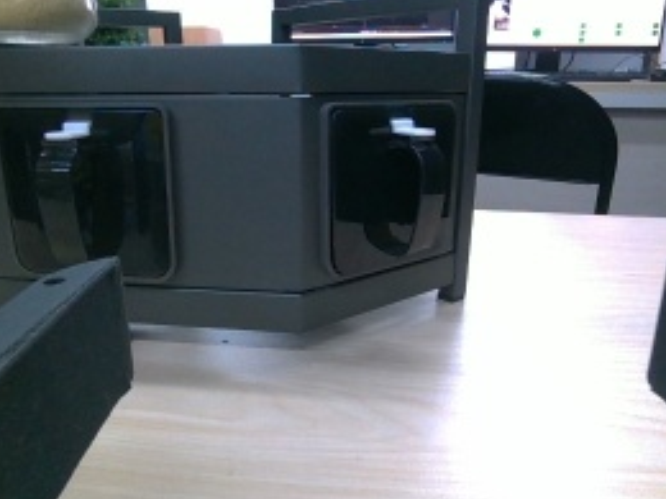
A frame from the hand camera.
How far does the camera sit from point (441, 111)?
10.7 inches
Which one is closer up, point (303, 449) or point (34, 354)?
Point (34, 354)
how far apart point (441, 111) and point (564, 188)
33.4 inches
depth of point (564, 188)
40.6 inches
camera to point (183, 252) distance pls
10.1 inches
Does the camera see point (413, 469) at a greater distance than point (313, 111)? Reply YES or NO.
NO
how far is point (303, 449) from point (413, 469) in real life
1.5 inches
